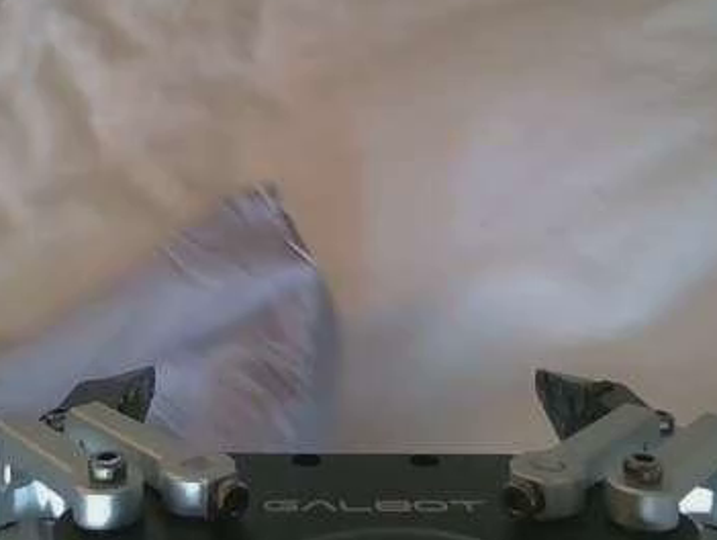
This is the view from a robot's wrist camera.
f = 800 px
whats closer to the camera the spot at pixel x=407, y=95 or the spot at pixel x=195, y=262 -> spot at pixel x=195, y=262
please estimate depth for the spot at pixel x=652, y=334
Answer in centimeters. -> 30.2
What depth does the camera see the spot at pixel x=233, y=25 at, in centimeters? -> 68.2
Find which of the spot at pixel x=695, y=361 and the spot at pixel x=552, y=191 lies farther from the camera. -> spot at pixel x=552, y=191
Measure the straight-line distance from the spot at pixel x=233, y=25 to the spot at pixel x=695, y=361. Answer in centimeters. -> 51.7
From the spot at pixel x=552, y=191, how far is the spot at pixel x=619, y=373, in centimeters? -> 10.4
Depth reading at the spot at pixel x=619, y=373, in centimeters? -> 29.7
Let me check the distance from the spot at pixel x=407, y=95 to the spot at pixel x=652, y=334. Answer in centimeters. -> 22.9
